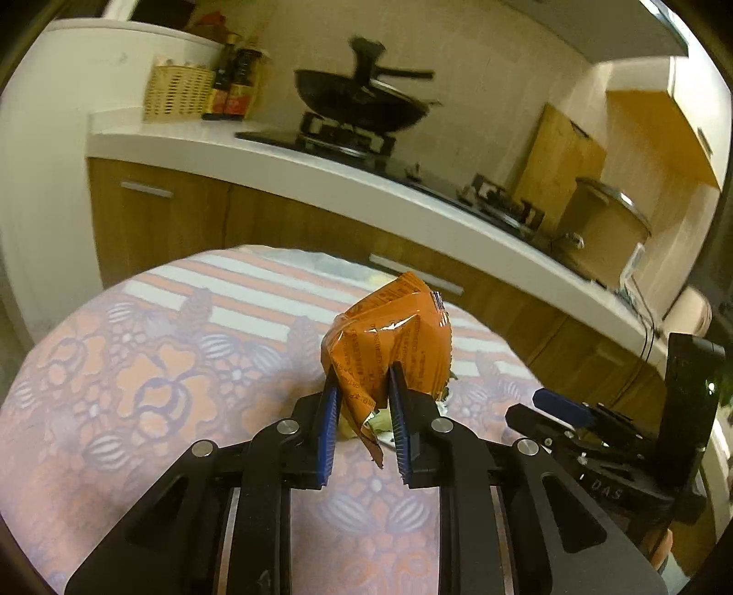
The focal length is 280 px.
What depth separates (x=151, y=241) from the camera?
0.398 metres

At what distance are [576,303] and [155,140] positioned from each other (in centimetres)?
73.3

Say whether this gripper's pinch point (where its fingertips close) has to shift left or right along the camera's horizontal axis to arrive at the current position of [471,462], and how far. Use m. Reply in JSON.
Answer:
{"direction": "right", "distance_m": 0.027}

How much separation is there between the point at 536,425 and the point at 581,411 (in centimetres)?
7.0

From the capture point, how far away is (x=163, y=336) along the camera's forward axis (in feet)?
0.584

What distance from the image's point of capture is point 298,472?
0.205 feet

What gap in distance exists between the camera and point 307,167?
0.316 metres

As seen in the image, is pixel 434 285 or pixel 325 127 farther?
pixel 325 127

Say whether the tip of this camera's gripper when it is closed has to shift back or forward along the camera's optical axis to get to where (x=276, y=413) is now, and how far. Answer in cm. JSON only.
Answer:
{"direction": "forward", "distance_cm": 4.5}

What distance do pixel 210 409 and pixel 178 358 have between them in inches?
1.93

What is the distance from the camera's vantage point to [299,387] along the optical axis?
0.198m

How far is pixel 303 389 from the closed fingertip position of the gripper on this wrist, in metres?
0.087

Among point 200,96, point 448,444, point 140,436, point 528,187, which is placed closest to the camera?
point 448,444

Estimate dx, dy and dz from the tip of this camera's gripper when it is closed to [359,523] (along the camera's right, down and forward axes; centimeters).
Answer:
(-0.4, 10.0, 0.4)

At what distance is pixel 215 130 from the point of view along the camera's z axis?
399 mm

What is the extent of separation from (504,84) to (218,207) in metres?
0.903

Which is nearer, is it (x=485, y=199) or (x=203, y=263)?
(x=203, y=263)

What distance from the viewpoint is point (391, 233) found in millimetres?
358

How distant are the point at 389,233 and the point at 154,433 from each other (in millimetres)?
338

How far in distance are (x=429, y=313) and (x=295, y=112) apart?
89.4cm

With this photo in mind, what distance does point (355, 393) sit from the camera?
0.105 meters

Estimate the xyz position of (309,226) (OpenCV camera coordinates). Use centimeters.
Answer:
(-7.7, -10.6, 36.9)

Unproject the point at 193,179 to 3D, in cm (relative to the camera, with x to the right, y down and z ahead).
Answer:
(-25.9, -18.6, 33.3)

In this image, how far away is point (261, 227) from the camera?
14.87 inches

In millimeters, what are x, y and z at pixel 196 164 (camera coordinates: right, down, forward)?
(-244, -201, 314)

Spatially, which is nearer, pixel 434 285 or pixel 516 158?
pixel 434 285

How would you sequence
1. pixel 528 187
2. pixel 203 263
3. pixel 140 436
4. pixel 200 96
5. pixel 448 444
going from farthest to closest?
pixel 528 187
pixel 200 96
pixel 203 263
pixel 140 436
pixel 448 444
